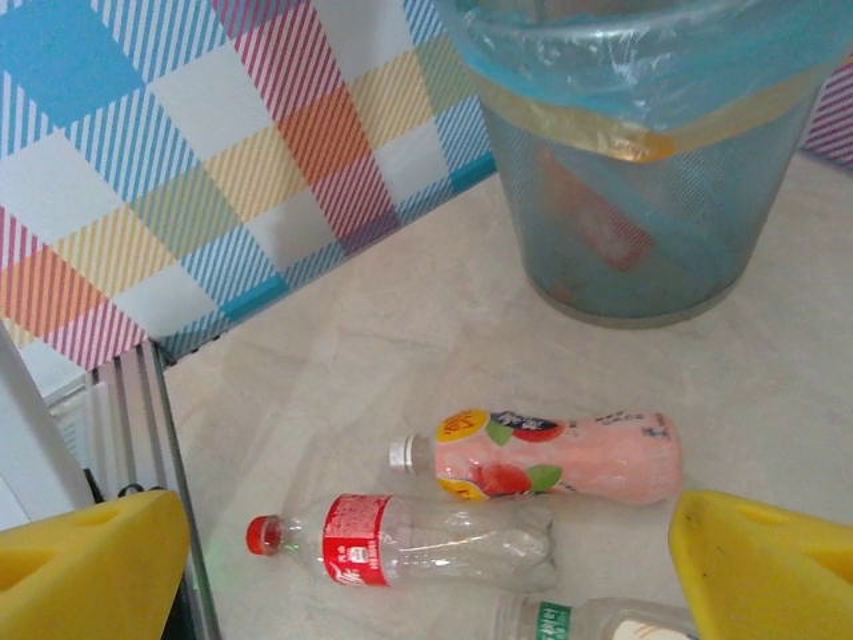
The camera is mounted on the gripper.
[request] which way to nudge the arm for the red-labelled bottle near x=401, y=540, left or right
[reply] left
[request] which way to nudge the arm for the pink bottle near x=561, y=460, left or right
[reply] right
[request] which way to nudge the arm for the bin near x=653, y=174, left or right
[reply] right
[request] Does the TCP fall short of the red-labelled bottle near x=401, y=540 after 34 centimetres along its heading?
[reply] no
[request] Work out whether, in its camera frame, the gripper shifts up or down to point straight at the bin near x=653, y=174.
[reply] up
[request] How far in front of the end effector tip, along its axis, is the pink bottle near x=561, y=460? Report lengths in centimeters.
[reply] 21.3 centimetres
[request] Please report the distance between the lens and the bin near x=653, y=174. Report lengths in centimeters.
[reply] 31.7 centimetres
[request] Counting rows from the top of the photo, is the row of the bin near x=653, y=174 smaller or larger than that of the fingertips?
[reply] smaller
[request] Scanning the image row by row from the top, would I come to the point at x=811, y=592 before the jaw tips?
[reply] no
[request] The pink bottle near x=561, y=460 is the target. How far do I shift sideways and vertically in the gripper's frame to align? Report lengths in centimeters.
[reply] right: 9.5 centimetres; down: 17.2 centimetres
